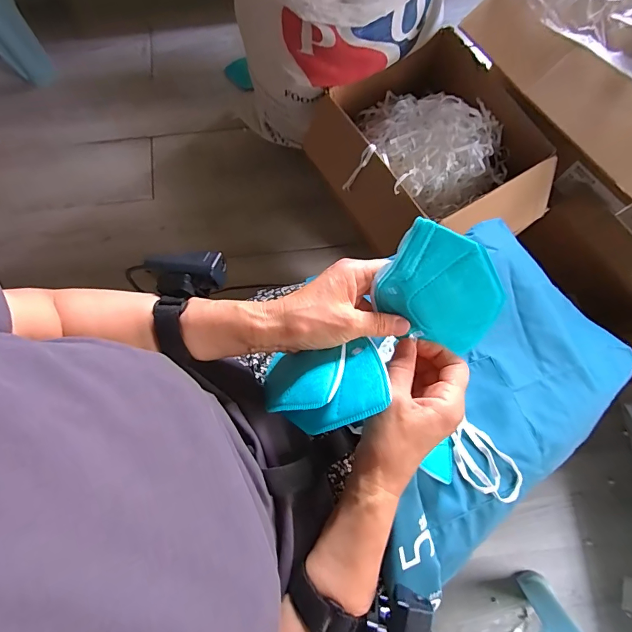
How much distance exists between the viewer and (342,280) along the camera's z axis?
12.96 inches

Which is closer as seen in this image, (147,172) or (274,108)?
(274,108)

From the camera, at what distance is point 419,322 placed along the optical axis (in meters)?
0.339

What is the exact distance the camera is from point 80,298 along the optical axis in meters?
0.346

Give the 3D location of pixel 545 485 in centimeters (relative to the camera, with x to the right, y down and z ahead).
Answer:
(52.9, 39.0, 90.2)

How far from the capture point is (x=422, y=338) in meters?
0.350

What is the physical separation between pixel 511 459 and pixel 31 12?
5.206 ft

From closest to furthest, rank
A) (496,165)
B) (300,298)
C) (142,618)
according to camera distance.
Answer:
(142,618) → (300,298) → (496,165)

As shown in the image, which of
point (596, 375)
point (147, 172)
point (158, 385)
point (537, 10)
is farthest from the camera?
point (147, 172)

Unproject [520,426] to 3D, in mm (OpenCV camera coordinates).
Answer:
(234, 126, 447)

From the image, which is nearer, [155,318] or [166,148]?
[155,318]

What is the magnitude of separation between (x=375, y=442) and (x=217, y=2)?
1372 mm

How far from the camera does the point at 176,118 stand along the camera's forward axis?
111.2cm

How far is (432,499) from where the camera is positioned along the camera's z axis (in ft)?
1.392

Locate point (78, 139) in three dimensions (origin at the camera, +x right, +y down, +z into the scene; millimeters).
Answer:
(-659, -491, 1085)

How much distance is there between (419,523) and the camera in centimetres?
39.5

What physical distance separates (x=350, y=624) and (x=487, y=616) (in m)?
0.770

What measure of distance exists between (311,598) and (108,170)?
1.145 metres

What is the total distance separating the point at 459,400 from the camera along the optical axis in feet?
1.038

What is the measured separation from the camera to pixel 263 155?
3.556 feet

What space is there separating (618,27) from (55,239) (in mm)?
1258

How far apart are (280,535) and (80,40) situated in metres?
1.449

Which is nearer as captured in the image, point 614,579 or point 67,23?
point 614,579
